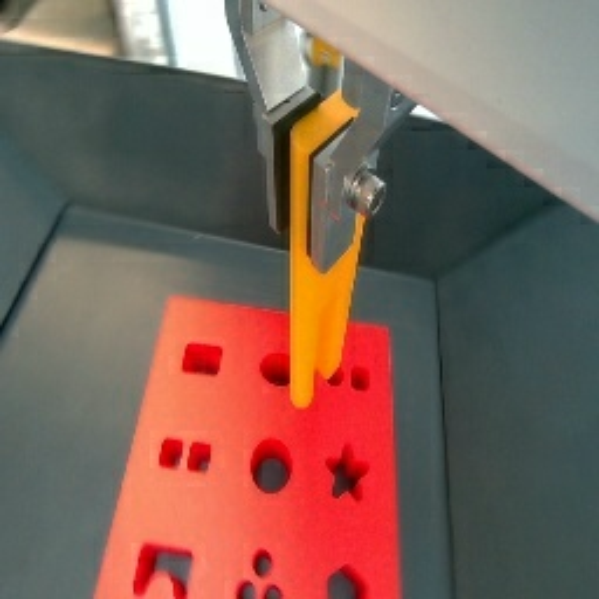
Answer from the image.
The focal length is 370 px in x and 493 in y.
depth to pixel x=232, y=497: 0.302 m.
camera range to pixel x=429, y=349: 0.426 m.
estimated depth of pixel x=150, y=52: 0.409 m.
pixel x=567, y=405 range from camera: 0.310 m.
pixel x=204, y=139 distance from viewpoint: 0.410 m.
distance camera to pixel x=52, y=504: 0.336 m.
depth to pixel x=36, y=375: 0.385 m.
